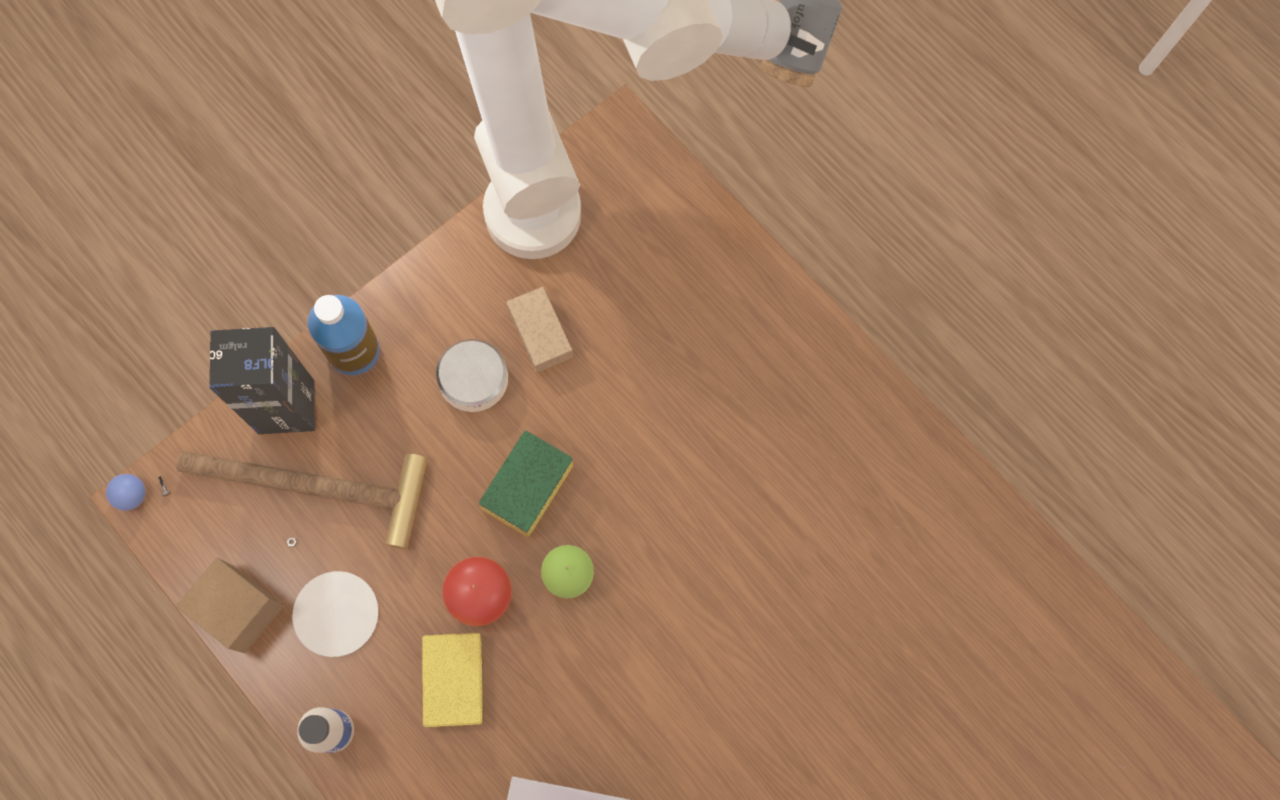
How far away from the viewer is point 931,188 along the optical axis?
234.7cm

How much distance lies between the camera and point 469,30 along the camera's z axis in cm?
108.4

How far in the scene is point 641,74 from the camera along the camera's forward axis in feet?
4.162

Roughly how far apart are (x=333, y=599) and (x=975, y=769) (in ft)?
2.518

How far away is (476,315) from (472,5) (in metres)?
0.576

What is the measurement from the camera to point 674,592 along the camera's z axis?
1496mm

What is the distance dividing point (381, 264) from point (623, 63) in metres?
0.598

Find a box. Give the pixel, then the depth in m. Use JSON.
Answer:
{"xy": [539, 329], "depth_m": 1.545}

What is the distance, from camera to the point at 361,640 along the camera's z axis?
4.806ft

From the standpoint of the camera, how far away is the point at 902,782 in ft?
4.747

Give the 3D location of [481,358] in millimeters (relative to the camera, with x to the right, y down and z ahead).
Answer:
(-191, -50, 1529)

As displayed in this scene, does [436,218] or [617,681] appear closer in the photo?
[617,681]

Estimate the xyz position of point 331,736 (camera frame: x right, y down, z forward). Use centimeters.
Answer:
(-33.0, 36.0, 135.5)

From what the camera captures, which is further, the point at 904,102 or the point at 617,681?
the point at 904,102

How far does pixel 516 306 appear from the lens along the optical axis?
1552 mm

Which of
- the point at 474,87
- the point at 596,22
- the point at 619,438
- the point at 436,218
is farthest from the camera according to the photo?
the point at 436,218

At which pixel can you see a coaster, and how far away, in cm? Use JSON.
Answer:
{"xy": [335, 614], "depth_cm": 147.2}

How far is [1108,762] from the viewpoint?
146.1 centimetres

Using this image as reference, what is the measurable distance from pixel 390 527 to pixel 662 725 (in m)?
0.391
